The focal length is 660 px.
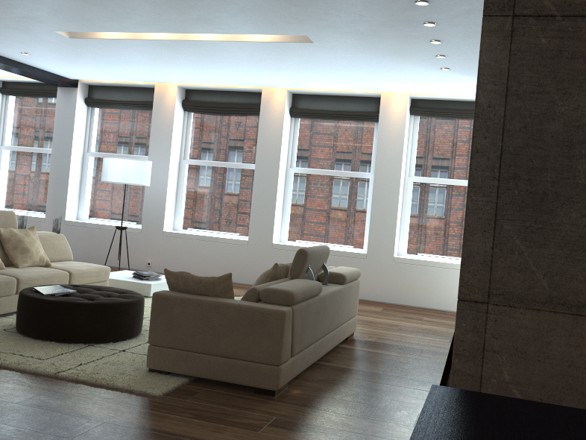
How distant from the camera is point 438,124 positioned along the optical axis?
31.6ft

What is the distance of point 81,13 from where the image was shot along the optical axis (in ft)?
21.6

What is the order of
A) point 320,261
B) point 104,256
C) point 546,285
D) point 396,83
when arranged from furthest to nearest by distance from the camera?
point 104,256 > point 396,83 > point 320,261 > point 546,285

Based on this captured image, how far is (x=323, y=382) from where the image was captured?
4971 mm

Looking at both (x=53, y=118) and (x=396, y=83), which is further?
(x=53, y=118)

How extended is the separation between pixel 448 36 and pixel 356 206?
4.13m

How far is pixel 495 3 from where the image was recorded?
7.52 ft

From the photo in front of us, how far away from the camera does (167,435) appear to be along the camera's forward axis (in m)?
3.61

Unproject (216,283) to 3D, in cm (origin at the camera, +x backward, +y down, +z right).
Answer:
(-471, 44, -54)

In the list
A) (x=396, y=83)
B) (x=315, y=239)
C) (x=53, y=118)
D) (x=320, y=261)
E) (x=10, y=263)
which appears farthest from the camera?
(x=53, y=118)

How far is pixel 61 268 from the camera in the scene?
7.15 metres

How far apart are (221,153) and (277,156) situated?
1.16 m

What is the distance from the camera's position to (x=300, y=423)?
4.01 meters

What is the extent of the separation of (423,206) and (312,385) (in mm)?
5318

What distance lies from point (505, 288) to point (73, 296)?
4.26 metres

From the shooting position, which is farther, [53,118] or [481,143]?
[53,118]

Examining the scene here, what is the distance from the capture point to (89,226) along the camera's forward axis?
10.9 meters

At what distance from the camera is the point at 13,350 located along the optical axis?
502 cm

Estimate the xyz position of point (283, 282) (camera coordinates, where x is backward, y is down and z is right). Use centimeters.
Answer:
(-514, 48, -7)

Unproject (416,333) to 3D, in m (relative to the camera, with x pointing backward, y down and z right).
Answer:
(-7.30, 1.25, 1.36)

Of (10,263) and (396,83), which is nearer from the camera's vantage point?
(10,263)

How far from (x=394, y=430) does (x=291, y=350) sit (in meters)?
1.00

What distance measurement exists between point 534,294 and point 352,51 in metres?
5.23
